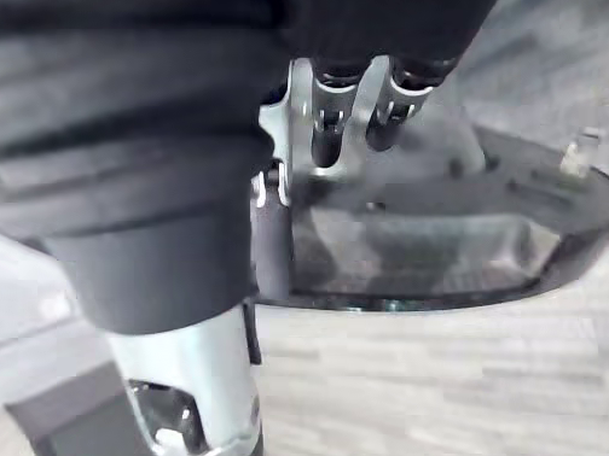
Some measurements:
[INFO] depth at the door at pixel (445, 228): 218 mm
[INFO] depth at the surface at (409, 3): 68 mm
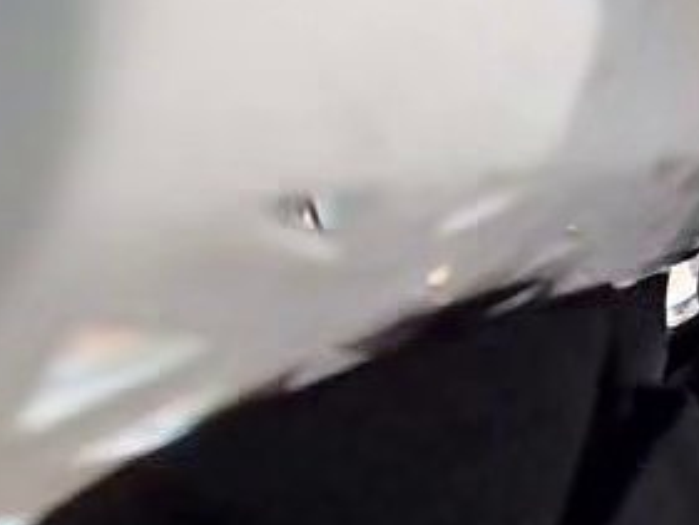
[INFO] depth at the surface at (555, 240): 71 mm
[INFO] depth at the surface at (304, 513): 59 mm
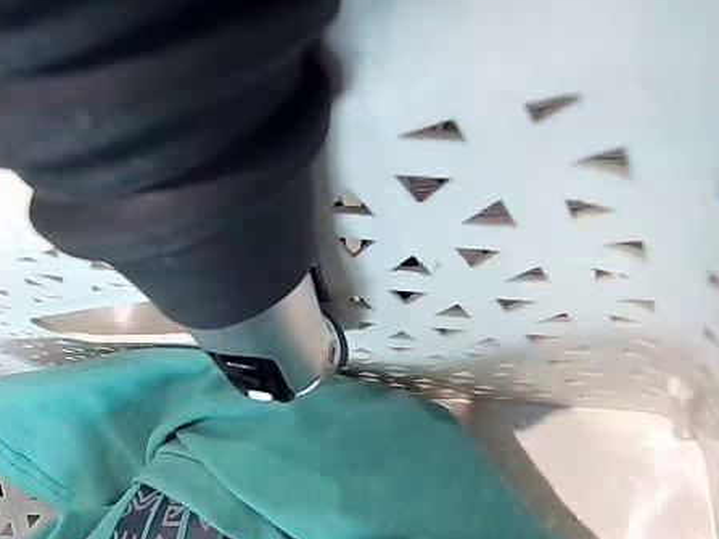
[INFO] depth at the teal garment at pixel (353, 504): 119 mm
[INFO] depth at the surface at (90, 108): 45 mm
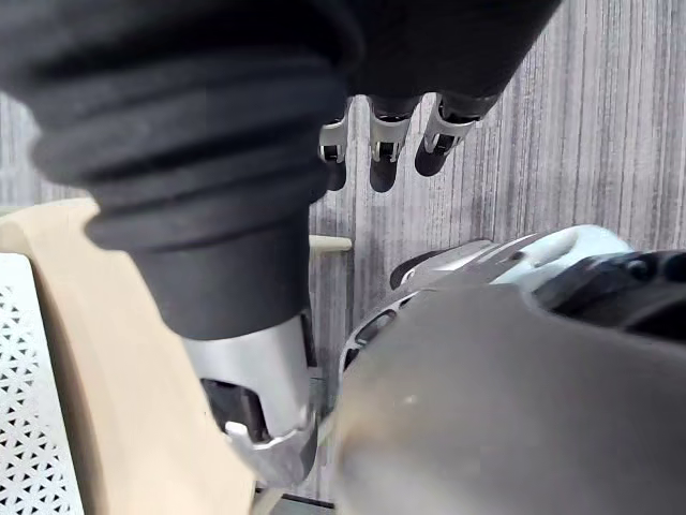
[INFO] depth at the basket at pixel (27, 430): 240 mm
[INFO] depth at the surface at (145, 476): 263 mm
